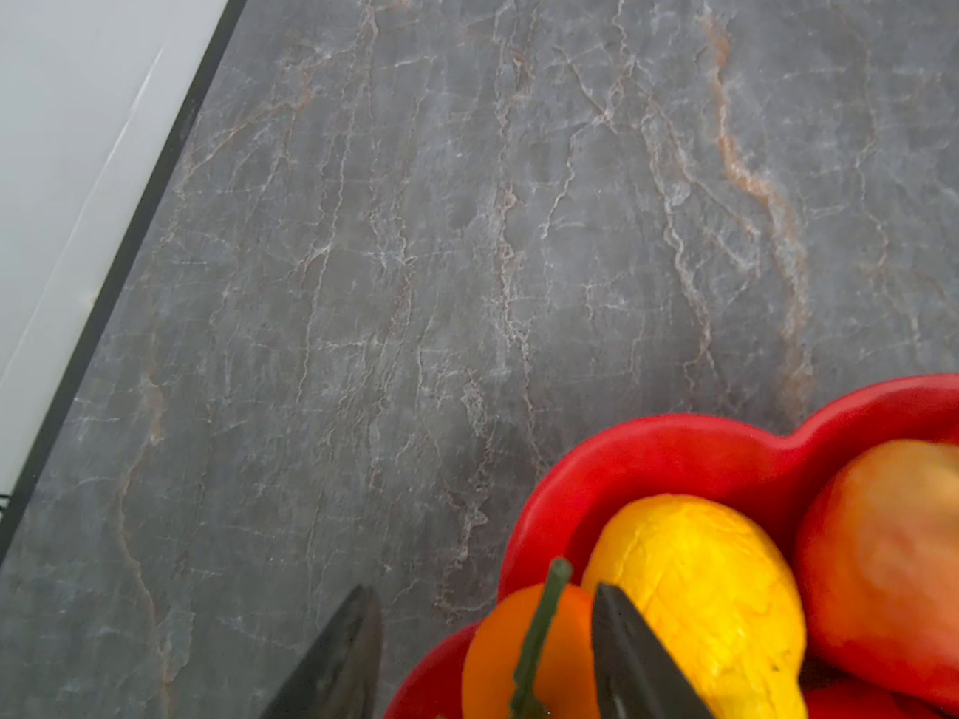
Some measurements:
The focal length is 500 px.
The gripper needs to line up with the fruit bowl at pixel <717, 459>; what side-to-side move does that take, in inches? My estimate is 2.5 inches right.
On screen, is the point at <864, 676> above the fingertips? No.
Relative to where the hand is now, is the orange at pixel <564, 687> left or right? For the orange at pixel <564, 687>, it's right.
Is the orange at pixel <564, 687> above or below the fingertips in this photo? The orange at pixel <564, 687> appears below the fingertips in the photo.
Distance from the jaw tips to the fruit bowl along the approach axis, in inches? Approx. 1.7 inches.
